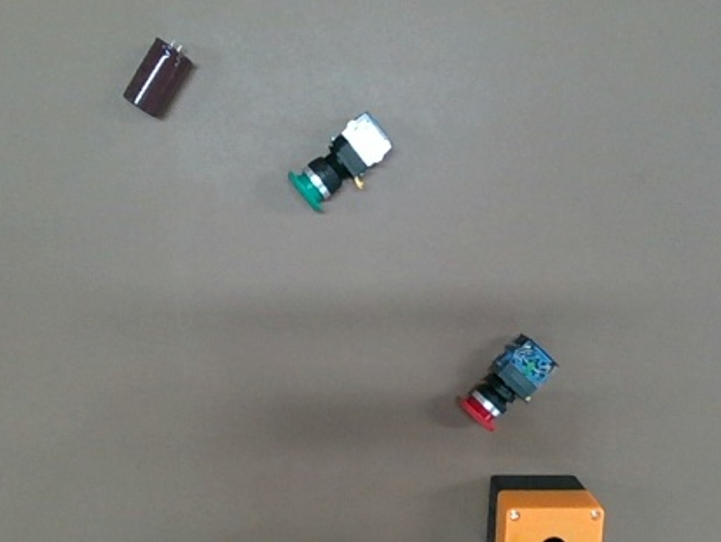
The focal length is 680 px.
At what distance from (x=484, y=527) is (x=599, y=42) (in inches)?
16.09

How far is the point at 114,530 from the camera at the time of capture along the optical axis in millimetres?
576

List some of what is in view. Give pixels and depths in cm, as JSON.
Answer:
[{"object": "orange box", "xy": [550, 535], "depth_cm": 51.8}]

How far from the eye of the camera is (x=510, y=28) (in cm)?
53.1

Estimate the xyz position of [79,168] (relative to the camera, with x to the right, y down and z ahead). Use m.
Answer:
(-0.224, -0.081, 0.537)

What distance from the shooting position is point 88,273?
0.55m

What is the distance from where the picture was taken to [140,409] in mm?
563

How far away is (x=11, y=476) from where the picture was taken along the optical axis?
56.8 cm

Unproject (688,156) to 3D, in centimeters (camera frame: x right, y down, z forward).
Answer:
(25.8, -8.9, 54.6)

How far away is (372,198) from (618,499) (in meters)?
0.34

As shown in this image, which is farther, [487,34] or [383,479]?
[383,479]

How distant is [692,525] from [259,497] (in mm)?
383

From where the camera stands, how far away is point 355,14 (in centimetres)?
52.7

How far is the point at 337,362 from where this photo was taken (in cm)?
56.1

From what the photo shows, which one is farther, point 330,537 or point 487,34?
point 330,537

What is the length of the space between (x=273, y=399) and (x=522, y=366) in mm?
207

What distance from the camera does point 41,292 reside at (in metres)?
0.55
